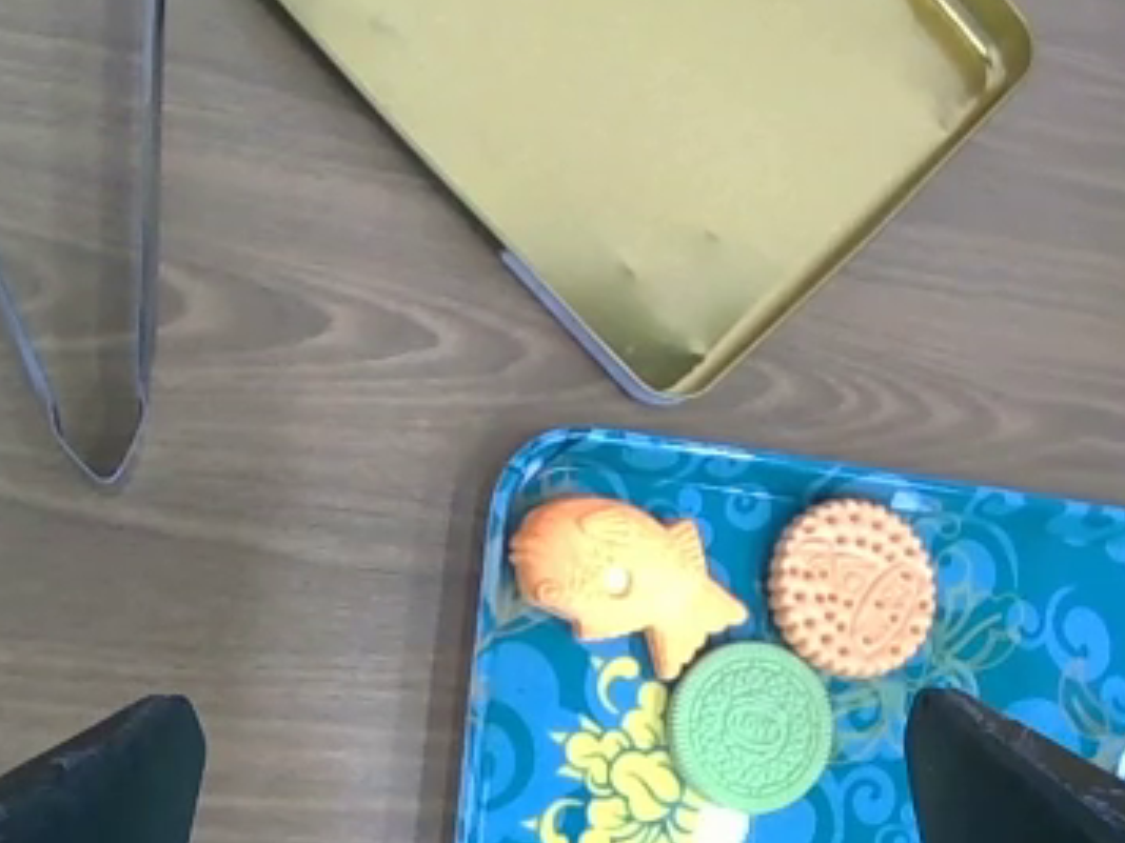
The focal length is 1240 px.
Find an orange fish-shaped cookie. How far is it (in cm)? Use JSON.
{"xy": [605, 566], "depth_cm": 30.5}
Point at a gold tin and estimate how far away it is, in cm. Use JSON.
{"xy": [684, 45], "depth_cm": 35.0}
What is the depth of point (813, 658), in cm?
32.1
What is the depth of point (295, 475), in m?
0.308
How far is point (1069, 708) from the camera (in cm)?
35.2
